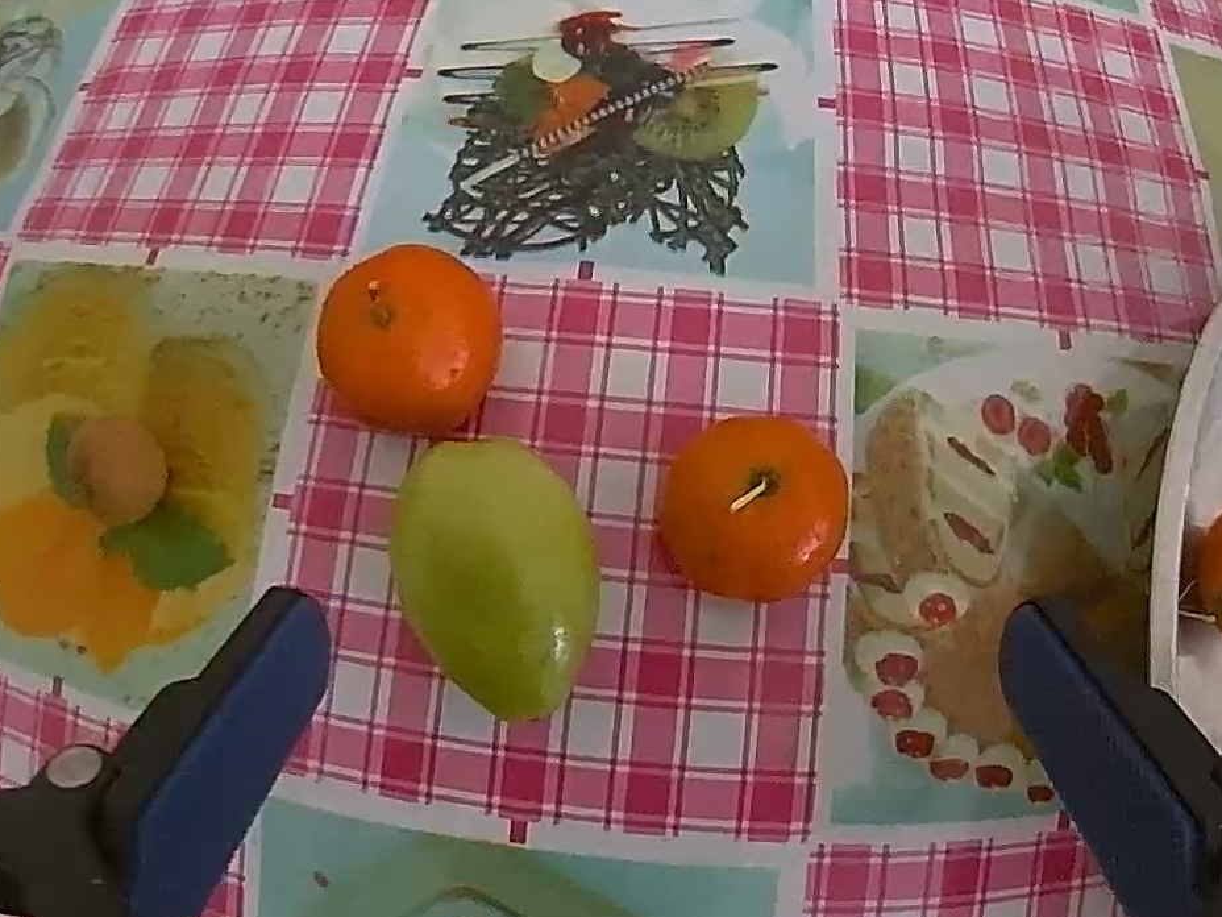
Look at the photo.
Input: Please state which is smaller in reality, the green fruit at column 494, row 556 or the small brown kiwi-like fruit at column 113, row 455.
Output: small brown kiwi-like fruit
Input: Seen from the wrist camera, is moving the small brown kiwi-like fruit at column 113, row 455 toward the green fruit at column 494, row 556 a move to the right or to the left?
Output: right
